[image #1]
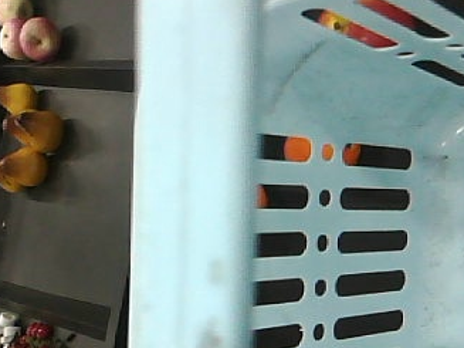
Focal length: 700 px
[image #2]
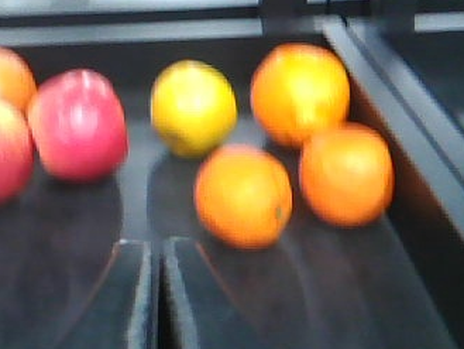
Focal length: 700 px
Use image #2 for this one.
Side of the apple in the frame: left.
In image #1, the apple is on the left.
